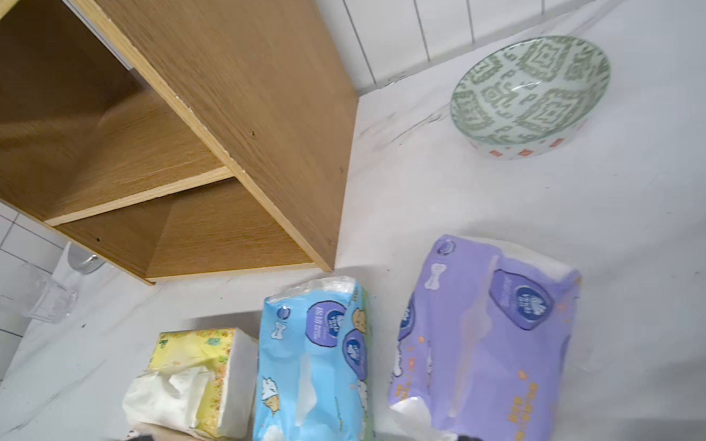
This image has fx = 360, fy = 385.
(1) Estimate how far from the lens point x=166, y=157 is. Answer in inches. Answer in JSON.
Solution: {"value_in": 13.2}
(2) In terms of distance from the camera, by what margin does point x=671, y=337 exceed point x=460, y=424 (inches)? Answer in JSON.
Solution: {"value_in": 1.6}
(3) Tell me which of point x=555, y=200 and point x=517, y=298 sits nearer to the lens. Answer in JSON.
Solution: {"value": "point x=517, y=298"}
(4) Give the depth of point x=186, y=6 relative to the camera. Answer in inches. Answer in JSON.
Solution: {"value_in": 9.7}
